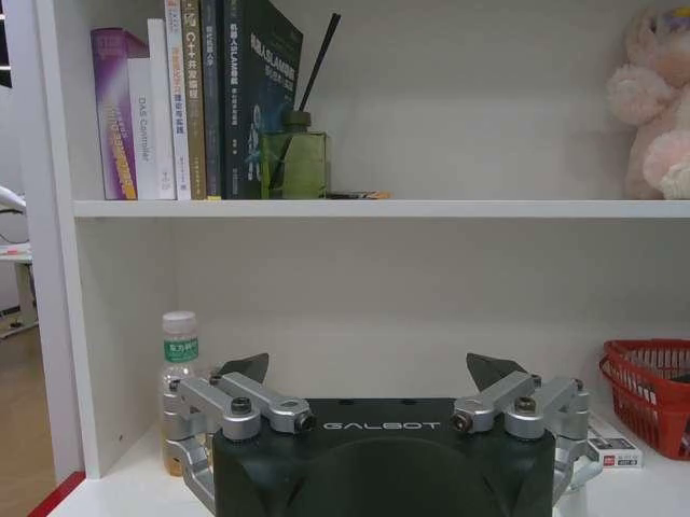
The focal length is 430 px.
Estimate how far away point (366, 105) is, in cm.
68.0
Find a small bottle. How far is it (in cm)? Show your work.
Position in the image: (295, 155)
Endpoints: (261, 155), (329, 155)
Apparent span = 329 - 261 = 68 px
True span ≈ 9.2 cm
Depth = focal length · true span / apparent span = 430 · 9.2 / 68 = 58.2 cm
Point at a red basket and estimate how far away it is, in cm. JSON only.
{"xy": [652, 403], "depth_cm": 57.3}
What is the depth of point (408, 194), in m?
0.693
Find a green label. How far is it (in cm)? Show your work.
Position in the image: (178, 350)
Endpoints: (165, 352), (197, 349)
Apparent span = √((197 - 165)² + (352 - 349)²) = 32 px
True span ≈ 3.8 cm
Depth = focal length · true span / apparent span = 430 · 3.8 / 32 = 51.1 cm
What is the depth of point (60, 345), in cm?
77.3
